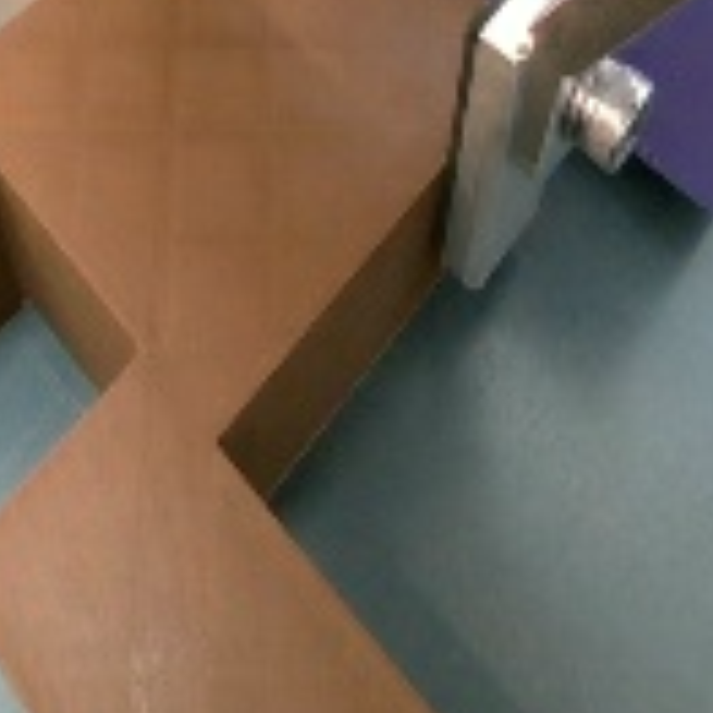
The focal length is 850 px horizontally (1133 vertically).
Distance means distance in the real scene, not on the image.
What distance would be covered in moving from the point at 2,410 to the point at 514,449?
8.3 cm

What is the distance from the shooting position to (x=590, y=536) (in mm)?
138

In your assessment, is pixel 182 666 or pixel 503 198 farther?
pixel 503 198

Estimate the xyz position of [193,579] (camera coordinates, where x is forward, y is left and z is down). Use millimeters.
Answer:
(103, 20, 20)

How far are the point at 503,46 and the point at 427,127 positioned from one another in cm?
2.5

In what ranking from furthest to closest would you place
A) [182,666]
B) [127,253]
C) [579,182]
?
[579,182] > [127,253] > [182,666]

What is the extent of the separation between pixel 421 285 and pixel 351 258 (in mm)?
26

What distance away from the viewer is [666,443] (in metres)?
0.146

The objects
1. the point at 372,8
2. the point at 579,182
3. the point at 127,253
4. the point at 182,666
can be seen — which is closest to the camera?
the point at 182,666

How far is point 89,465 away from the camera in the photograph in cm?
10.6

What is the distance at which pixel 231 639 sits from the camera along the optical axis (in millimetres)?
101

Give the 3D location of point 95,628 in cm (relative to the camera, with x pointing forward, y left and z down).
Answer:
(9.9, 3.1, 2.4)

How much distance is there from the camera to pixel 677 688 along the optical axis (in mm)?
131

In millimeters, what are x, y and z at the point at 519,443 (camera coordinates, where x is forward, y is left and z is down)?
(143, -26, 10)

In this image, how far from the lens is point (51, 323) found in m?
0.140

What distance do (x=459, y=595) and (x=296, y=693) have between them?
0.040 meters

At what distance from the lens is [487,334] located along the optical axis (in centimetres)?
15.0

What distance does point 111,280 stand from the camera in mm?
118

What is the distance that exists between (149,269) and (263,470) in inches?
1.14

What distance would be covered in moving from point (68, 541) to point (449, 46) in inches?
3.36

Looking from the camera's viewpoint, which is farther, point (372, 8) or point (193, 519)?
point (372, 8)

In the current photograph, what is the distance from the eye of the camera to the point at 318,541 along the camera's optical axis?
0.435 feet

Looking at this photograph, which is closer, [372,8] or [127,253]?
[127,253]
